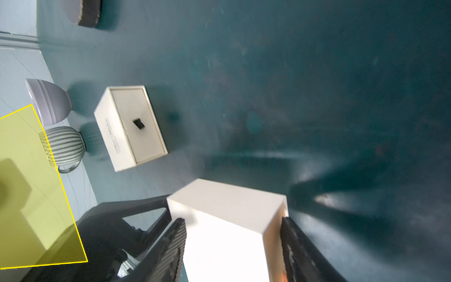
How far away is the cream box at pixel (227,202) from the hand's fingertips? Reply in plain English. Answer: Distance from the fingertips to the cream box at pixel (227,202): 1.6 cm.
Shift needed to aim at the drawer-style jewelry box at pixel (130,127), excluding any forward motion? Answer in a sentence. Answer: To aim the arm at the drawer-style jewelry box at pixel (130,127), jog it 10.7 cm to the left and 2.2 cm up.
